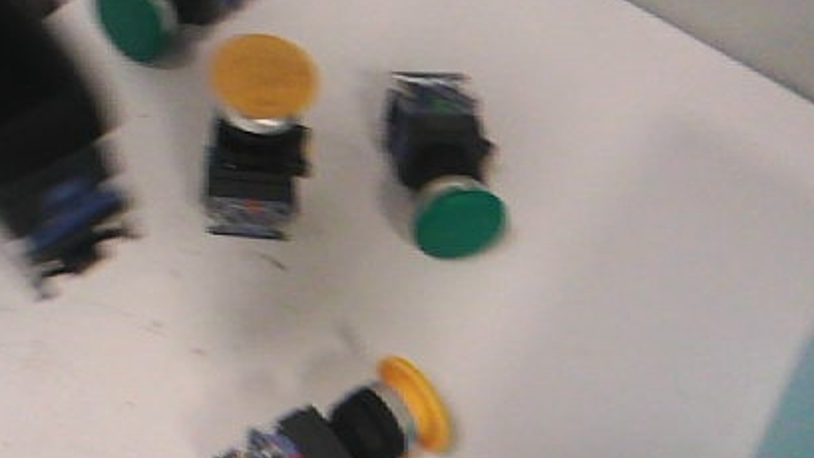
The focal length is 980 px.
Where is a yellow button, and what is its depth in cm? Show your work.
Pixel: (263, 74)
Edges: (211, 76), (315, 76)
Size in pixels = 315 - 211 = 104 px
Physical size ≈ 3.7 cm
Distance = focal length × physical size / size in pixels = 980 × 3.7 / 104 = 34.9 cm
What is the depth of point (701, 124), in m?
0.478
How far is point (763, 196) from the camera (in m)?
0.461
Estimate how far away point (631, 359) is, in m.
0.405
